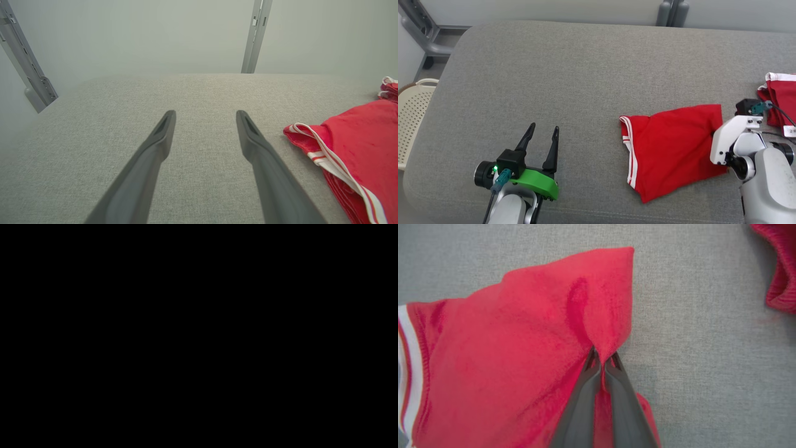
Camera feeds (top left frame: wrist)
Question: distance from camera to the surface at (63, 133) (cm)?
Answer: Around 24.3 cm.

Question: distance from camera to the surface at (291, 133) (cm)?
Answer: Around 23.1 cm.

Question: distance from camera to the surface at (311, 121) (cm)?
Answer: Around 27.2 cm.

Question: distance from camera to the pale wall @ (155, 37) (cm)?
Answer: Around 65.4 cm.

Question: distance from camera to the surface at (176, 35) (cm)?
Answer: Around 65.6 cm.

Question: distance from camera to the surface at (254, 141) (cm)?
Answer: Around 8.0 cm.

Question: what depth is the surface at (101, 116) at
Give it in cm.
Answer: Around 27.6 cm.

